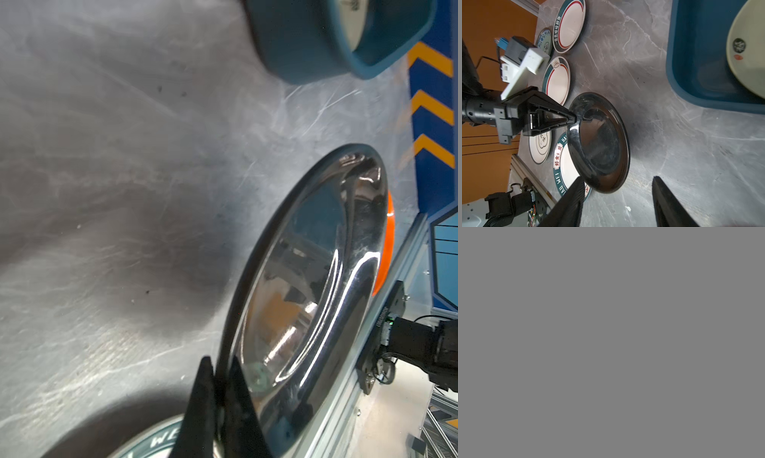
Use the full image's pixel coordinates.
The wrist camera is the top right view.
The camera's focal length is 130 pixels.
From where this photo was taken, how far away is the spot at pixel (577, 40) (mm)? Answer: 407 millimeters
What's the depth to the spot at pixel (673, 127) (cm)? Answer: 21.5 centimeters
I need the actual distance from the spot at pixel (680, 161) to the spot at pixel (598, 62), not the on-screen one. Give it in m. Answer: 0.283 meters
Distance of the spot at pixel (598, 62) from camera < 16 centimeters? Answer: No
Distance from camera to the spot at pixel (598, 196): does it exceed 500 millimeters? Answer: No
